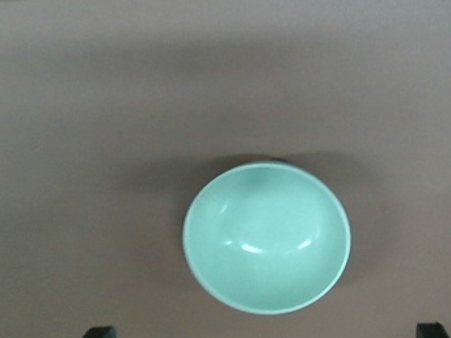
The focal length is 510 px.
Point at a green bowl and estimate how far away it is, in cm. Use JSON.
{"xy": [265, 229], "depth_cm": 45.7}
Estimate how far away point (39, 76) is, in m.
0.428
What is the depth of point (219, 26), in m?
0.414
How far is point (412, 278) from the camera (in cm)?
48.1
